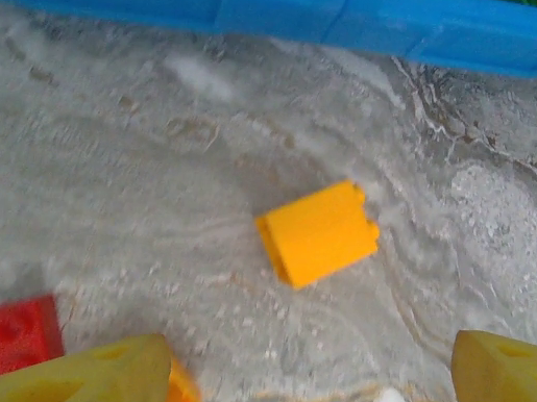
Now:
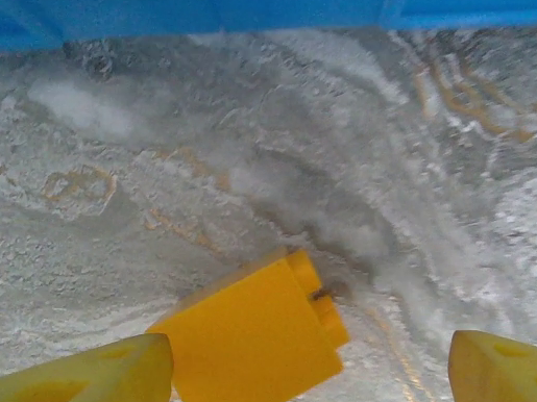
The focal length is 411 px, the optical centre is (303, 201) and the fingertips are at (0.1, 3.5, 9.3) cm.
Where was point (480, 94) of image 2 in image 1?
[446, 110]
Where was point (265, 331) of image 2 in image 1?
[335, 222]
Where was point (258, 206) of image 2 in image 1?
[310, 160]
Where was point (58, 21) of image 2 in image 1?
[243, 20]
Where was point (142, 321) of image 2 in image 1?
[226, 229]
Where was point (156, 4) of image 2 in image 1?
[299, 22]
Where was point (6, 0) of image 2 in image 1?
[227, 4]
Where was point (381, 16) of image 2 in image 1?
[410, 52]
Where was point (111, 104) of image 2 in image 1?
[220, 78]
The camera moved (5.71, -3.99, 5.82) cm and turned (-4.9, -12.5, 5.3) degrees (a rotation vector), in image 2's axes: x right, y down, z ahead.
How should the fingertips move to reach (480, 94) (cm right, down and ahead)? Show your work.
Match in image 1: (446, 110)
Lens distortion: small
Without the rotation = (446, 110) rotated by (4.9, 12.5, -5.3) degrees = (550, 41)
Parallax in x = 550 - 480 = 70 px
Pixels from centre = 550 - 303 = 247 px
Depth = (focal length * move right - pixels from centre * move ahead) / parallax = (411 * 5.71 - 247 * 5.82) / 70 = (2346.81 - 1437.54) / 70 = 909.27 / 70 = 13.0 cm
Right of the camera = (x - centre x) * depth / focal length = (480 - 303) * 13.0 / 411 = 5.6 cm
Down from the camera = (y - centre y) * depth / focal length = (94 - 201) * 13.0 / 411 = -3.4 cm
Offset = (right, down, depth) - fingertips = (5.6, -3.4, 13.0) - (0.1, 3.5, 9.3) = (5.5, -6.9, 3.7) cm
Between the fingers? no
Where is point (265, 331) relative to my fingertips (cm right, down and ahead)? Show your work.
Match in image 1: (335, 222)
Lens distortion: small
Without the rotation = (335, 222) rotated by (4.9, 12.5, -5.3) degrees = (428, 179)
Parallax in x = 428 - 265 = 163 px
Pixels from centre = 428 - 303 = 125 px
Depth = (focal length * move right - pixels from centre * move ahead) / parallax = (411 * 5.71 - 125 * 5.82) / 163 = (2346.81 - 727.5) / 163 = 1619.31 / 163 = 9.9 cm
Right of the camera = (x - centre x) * depth / focal length = (265 - 303) * 9.9 / 411 = -0.9 cm
Down from the camera = (y - centre y) * depth / focal length = (331 - 201) * 9.9 / 411 = 3.1 cm
Offset = (right, down, depth) - fingertips = (-0.9, 3.1, 9.9) - (0.1, 3.5, 9.3) = (-1.0, -0.4, 0.6) cm
Between the fingers? maybe
